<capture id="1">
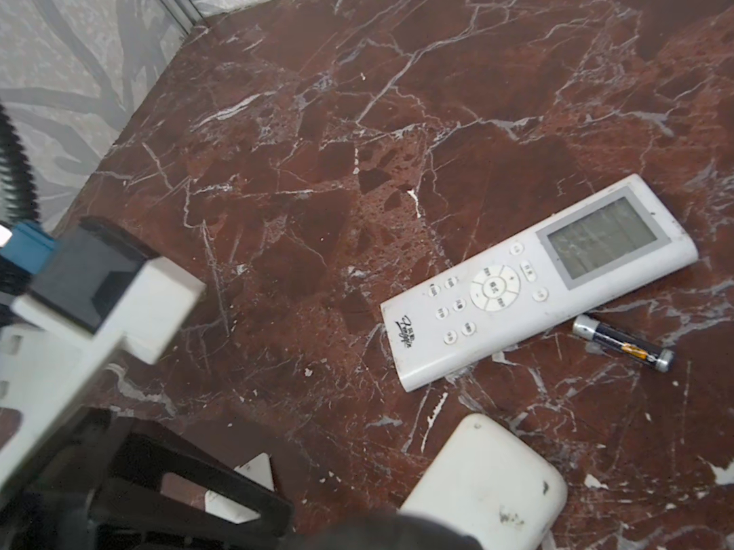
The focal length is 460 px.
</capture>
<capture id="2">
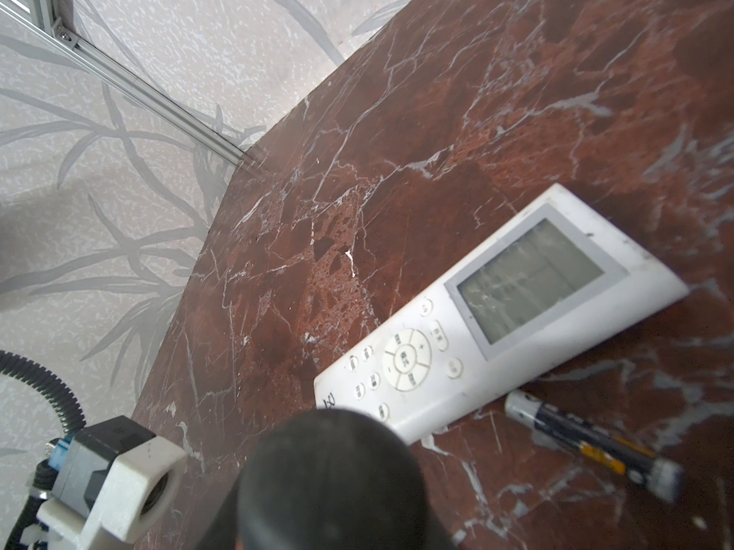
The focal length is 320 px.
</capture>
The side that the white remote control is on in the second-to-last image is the right.
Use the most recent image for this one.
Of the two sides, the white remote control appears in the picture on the right.
